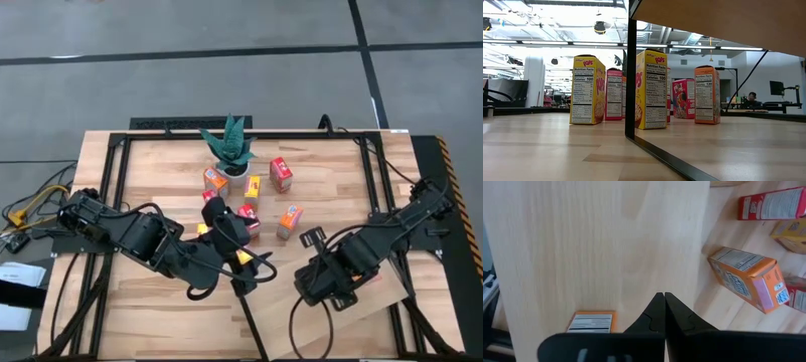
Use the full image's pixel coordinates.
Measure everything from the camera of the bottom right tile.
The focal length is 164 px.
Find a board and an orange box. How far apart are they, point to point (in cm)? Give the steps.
Board: pixel (599, 241), depth ~ 15.0 cm
Orange box: pixel (748, 279), depth ~ 22.2 cm
Offset in the image plane ~ 18.6 cm
Depth offset = 22.2 - 15.0 = 7.2 cm
Straight-line distance = sqrt(offset in the image plane**2 + depth offset**2) = sqrt(18.6**2 + 7.2**2) = 19.9 cm
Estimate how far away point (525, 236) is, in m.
0.141
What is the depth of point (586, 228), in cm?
14.5
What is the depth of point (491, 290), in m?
0.280
